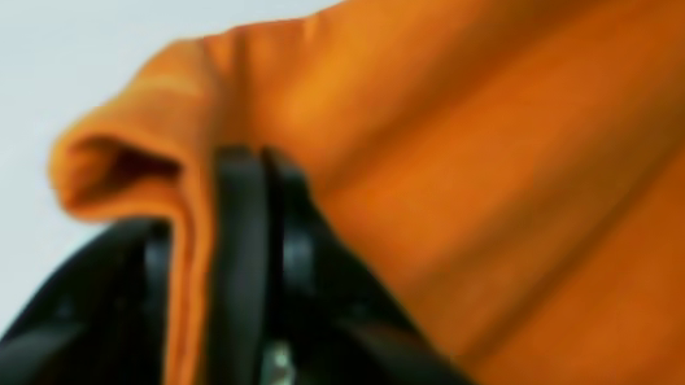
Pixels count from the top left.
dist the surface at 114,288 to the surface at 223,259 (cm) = 1.6
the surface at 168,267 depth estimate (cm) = 9.6
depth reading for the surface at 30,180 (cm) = 19.7
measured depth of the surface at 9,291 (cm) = 18.3
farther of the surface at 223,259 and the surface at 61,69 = surface at 61,69
